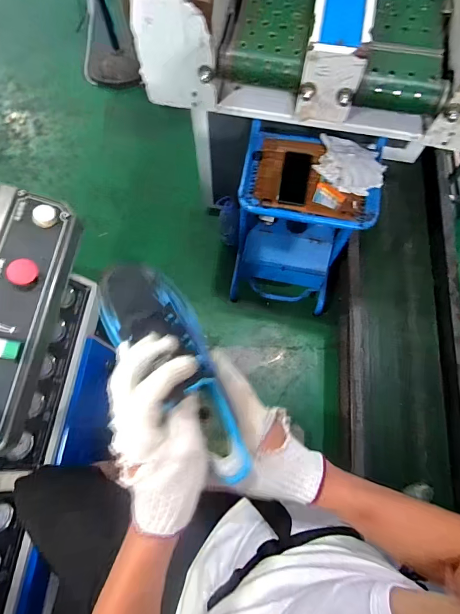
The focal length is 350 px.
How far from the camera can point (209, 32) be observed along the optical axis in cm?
58.8

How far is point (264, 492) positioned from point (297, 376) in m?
1.06

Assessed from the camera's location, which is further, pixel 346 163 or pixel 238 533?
pixel 346 163

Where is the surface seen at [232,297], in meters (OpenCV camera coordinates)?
(0.009, -0.040, 1.436)

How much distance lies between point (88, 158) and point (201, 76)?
1.30 m

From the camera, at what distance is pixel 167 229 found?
1670 millimetres

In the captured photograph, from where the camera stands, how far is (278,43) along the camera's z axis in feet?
2.10

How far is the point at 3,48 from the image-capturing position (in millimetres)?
2014

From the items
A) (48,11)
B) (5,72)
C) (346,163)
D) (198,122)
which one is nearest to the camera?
(346,163)

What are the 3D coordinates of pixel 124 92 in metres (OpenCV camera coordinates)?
(-0.566, -1.150, 1.880)

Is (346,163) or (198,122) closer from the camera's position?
(346,163)

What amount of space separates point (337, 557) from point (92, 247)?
140.5 centimetres

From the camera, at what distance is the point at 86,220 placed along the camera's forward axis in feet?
4.77

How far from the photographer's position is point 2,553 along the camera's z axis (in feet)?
2.17

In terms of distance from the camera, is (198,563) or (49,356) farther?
(49,356)

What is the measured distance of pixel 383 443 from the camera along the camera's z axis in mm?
1157

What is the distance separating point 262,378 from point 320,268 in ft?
1.64

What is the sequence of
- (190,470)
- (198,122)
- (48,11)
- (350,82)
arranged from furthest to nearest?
(48,11) > (198,122) > (350,82) > (190,470)

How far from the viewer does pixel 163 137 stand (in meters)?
1.87

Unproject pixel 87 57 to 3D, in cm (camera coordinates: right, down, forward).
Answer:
(-70.8, -123.7, 173.9)

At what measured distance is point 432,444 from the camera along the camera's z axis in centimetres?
116.8

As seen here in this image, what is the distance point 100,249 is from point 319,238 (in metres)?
0.92

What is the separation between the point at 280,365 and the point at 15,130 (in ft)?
5.46
